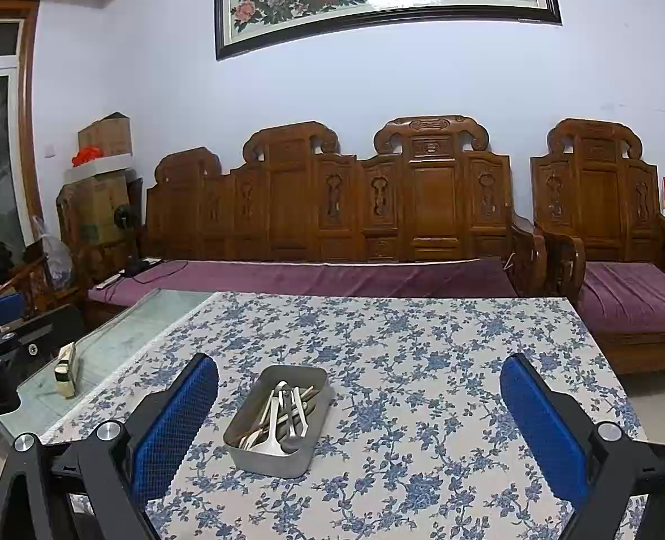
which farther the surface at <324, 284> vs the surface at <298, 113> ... the surface at <298, 113>
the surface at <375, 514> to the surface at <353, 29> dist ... 1.80 metres
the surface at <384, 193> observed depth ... 1.55 metres
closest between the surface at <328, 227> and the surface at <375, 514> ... the surface at <375, 514>
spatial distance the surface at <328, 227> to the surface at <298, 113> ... 0.60 metres
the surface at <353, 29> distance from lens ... 1.40 metres
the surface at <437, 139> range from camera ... 1.44 metres
